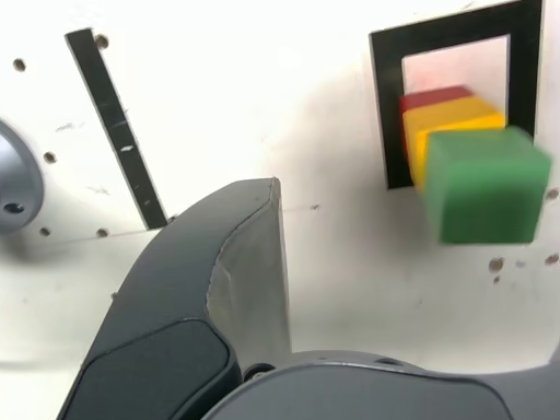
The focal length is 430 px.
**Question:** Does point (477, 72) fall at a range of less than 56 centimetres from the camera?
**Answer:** yes

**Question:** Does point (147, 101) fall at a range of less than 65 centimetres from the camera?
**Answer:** yes

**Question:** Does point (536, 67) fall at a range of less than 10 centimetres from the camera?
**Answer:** no

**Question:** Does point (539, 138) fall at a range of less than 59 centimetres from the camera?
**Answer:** yes

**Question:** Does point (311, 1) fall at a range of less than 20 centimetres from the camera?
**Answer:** no

